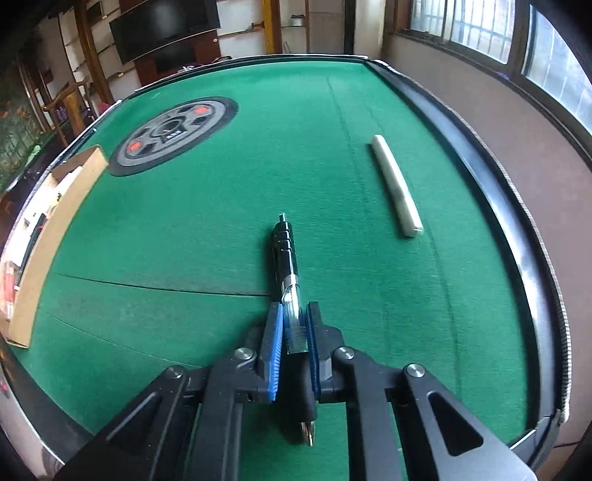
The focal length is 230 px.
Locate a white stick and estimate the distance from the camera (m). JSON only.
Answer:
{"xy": [395, 185], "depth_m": 0.172}

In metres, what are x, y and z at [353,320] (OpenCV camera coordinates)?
(0.034, 0.041, 0.125)

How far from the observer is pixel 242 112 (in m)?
0.280

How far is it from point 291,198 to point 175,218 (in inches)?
3.96

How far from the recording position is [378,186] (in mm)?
183

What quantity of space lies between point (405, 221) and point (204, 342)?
6.35 inches

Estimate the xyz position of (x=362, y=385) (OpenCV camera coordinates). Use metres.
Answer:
(0.021, 0.043, 0.060)

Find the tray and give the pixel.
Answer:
[54, 207]

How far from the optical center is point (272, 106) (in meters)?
0.284

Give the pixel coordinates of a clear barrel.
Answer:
(292, 310)

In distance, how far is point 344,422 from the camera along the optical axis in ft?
0.310

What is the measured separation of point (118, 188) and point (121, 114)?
1.438 feet

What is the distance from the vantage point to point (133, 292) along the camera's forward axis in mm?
140

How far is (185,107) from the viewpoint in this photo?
12.73 inches

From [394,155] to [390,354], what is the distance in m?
0.192

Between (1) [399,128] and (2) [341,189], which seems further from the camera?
(1) [399,128]

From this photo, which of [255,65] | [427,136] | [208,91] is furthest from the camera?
[255,65]

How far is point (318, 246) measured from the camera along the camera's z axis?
15.4cm

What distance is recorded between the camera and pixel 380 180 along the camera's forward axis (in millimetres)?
187

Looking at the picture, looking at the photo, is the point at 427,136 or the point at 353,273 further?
the point at 427,136
